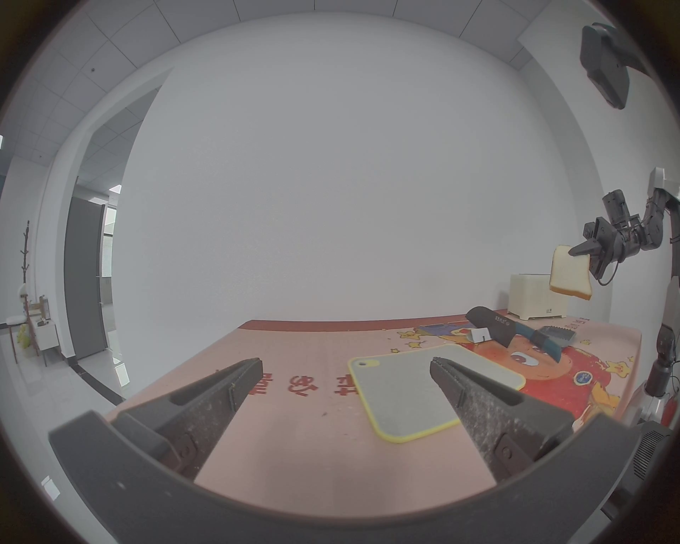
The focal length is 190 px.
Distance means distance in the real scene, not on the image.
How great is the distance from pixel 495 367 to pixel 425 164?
27.77 inches

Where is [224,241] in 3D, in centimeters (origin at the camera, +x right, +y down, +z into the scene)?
(-41.4, -10.8, 58.6)

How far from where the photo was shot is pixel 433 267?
2.053ft

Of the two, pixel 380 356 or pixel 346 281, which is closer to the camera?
pixel 380 356

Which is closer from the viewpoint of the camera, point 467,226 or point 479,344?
point 479,344

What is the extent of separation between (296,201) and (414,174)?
1.478 feet

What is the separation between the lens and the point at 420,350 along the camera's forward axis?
353 millimetres

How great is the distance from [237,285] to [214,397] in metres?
0.618

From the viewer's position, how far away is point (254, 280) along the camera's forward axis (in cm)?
59.4

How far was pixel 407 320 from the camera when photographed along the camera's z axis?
603 millimetres

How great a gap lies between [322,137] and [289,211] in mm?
323

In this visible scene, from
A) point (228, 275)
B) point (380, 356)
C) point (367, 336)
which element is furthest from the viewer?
point (228, 275)

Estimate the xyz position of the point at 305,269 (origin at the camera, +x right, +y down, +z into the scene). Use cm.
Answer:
(-11.4, -0.7, 60.3)

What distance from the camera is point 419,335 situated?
454mm

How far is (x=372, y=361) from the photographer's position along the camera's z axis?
0.321 metres

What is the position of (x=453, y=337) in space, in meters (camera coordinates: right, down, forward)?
(0.295, 0.172, 0.418)

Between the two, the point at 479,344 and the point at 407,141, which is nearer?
the point at 479,344

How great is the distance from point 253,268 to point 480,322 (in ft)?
2.302

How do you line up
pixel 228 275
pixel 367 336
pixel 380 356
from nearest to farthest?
1. pixel 380 356
2. pixel 367 336
3. pixel 228 275

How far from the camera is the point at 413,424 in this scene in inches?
6.29

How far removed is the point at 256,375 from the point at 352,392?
19.6cm

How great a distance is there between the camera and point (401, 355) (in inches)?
13.30

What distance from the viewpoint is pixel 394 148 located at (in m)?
0.617
